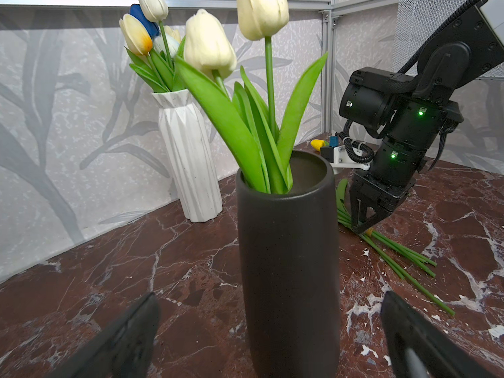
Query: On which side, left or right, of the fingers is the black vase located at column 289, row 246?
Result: Right
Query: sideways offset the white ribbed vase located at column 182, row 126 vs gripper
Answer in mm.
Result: Left: 143 mm
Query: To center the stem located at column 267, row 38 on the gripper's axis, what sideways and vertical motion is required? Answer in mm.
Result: Right: 1 mm, up: 98 mm
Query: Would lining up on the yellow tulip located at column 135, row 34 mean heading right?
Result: No
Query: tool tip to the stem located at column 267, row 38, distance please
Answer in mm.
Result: About 159 mm
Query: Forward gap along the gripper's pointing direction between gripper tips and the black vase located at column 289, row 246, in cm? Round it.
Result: About 5 cm
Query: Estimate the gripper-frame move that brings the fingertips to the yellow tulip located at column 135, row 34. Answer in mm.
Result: Left: 178 mm, up: 113 mm, forward: 296 mm
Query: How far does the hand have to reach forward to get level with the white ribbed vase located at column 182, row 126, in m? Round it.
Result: About 0.32 m
